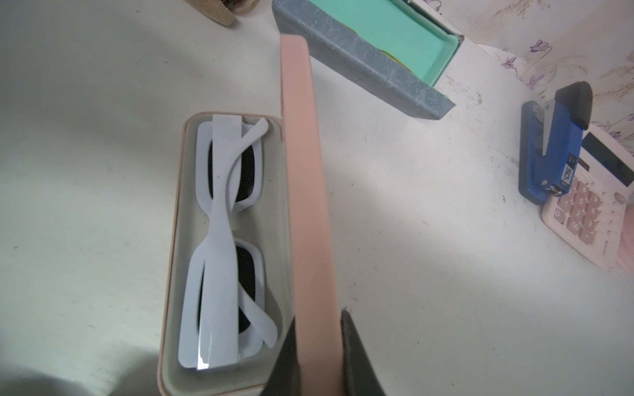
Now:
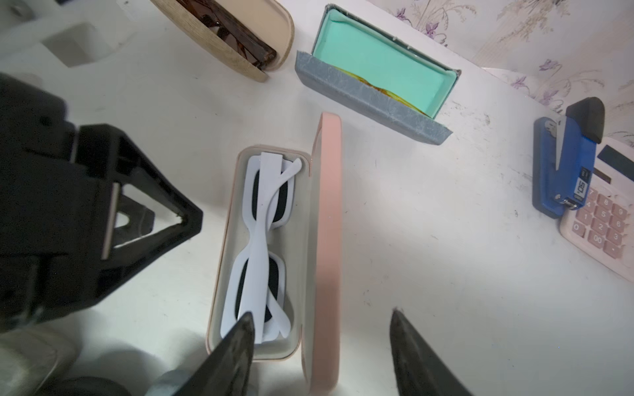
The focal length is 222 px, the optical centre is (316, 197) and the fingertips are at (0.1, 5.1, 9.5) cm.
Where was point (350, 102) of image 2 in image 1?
[340, 61]
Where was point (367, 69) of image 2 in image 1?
[360, 23]
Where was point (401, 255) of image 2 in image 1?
[390, 244]
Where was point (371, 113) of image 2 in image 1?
[365, 75]
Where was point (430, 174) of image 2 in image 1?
[423, 154]
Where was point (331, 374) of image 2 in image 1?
out of view
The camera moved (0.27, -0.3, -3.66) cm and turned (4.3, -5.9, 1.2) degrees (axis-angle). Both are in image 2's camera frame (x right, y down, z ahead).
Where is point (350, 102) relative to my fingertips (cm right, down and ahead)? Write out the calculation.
In image 1: (340, 61)
Lens distortion: small
Corrected for the turn = (340, 61) rotated by (-4.3, 5.9, -1.2) degrees = (359, 80)
Parallax in y = 80 - 102 = -22 px
Pixels from centre = 80 - 197 = -117 px
Depth = (focal length * move down - pixels from centre * move ahead) / parallax = (222 * (-0.3) - (-117) * (-3.66)) / (-22) = (-66.6 - 428.22) / (-22) = -494.82 / (-22) = 22.5 cm
Right of the camera ~ 3.5 cm
Down from the camera ~ -8.9 cm
From the fingertips = (right, down, depth) - fingertips = (3.5, -8.9, 22.5) - (0.1, 5.1, 9.5) = (3.4, -14.0, 13.0) cm
If I closed now, would that point be between the fingertips? no
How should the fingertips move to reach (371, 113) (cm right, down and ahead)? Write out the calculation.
In image 1: (365, 75)
Lens distortion: small
Corrected for the turn = (365, 75) rotated by (-4.3, 5.9, -1.2) degrees = (385, 92)
Parallax in y = 92 - 113 = -21 px
Pixels from centre = 92 - 197 = -105 px
Depth = (focal length * move down - pixels from centre * move ahead) / parallax = (222 * (-0.3) - (-105) * (-3.66)) / (-21) = (-66.6 - 384.3) / (-21) = -450.9 / (-21) = 21.5 cm
Right of the camera ~ 5.4 cm
Down from the camera ~ -7.6 cm
From the fingertips = (right, down, depth) - fingertips = (5.4, -7.6, 21.5) - (0.1, 5.1, 9.5) = (5.3, -12.7, 12.0) cm
If I closed now, would that point be between the fingertips? no
